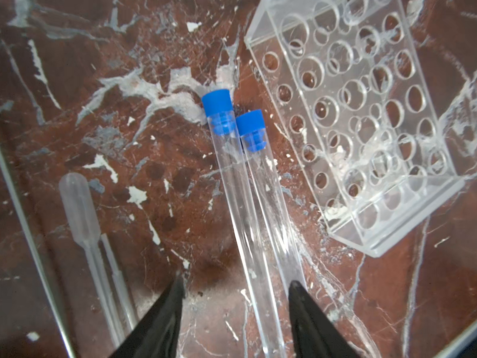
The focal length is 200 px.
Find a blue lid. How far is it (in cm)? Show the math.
Location: (217, 102)
Edges: (203, 106), (230, 98)
Apparent size = sqrt((230 - 203)**2 + (106 - 98)**2) = 28 px
Actual size ~ 1.5 cm
Depth = focal length * actual size / apparent size = 200 * 1.5 / 28 = 10.7 cm
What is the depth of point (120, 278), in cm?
11.0
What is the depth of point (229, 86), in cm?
12.0
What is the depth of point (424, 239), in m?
0.163
